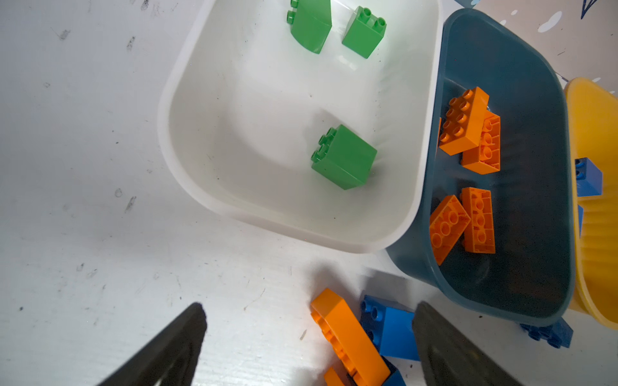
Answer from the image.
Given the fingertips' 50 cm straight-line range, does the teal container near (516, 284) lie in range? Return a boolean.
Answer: true
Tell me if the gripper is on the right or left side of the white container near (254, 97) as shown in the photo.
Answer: right
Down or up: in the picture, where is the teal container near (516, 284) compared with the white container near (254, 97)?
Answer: down
